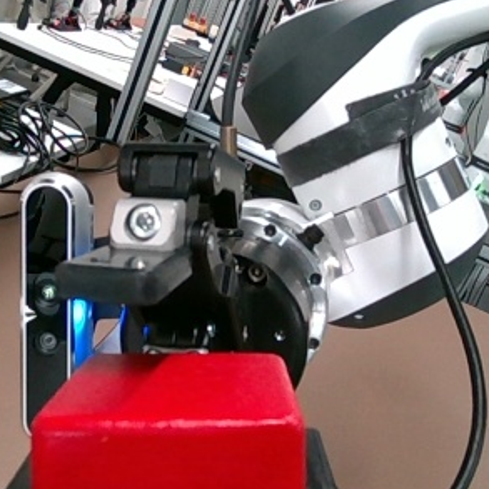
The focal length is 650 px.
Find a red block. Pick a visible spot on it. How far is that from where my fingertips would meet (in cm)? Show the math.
Where the fingertips would meet: pixel (179, 462), depth ~ 16.4 cm
Red block: pixel (169, 461), depth ~ 11.0 cm
Forward = object depth - fingertip depth = 11.0 - 16.4 = -5.4 cm
Right of the fingertips ~ 0.2 cm
Down from the fingertips ~ -2.1 cm
Distance = sqrt(forward**2 + right**2 + down**2) = sqrt((-5.4)**2 + 0.2**2 + (-2.1)**2) = 5.8 cm
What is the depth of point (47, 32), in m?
2.41
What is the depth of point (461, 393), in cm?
96.5
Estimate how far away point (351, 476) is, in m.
0.68
